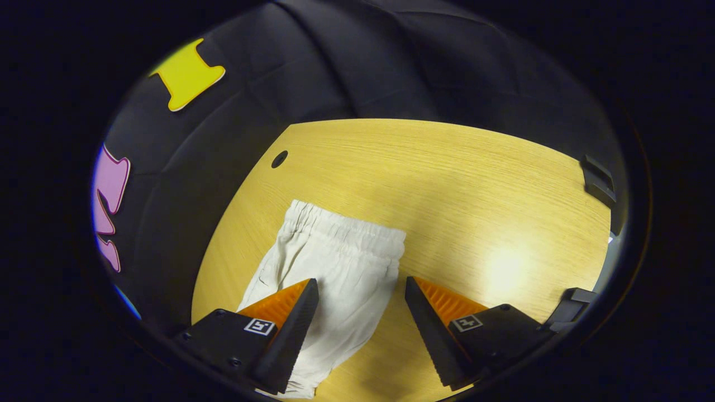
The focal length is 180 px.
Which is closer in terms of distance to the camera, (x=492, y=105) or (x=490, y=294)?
(x=490, y=294)

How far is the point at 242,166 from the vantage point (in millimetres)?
435

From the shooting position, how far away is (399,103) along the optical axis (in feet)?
1.638

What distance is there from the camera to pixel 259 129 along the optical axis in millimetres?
427

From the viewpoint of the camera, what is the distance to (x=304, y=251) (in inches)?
8.07

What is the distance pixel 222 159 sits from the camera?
14.39 inches

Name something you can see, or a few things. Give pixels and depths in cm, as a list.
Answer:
- elastic waist (346, 226): 19.6 cm
- wooden table (475, 184): 15.9 cm

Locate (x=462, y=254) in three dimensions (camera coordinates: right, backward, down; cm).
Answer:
(9.2, -13.5, 5.0)

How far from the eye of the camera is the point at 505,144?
15.7 centimetres

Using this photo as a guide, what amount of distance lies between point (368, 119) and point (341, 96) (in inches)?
11.86

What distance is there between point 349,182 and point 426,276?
0.555 ft

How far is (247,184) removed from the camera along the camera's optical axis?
432mm

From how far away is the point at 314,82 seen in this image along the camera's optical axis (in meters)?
0.436

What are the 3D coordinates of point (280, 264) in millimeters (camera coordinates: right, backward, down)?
(-99, -201, 85)

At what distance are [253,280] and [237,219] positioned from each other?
198 mm

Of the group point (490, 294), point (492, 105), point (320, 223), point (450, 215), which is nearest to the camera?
point (490, 294)

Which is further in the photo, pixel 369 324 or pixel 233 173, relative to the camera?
pixel 233 173

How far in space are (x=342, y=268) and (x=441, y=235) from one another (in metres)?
0.105
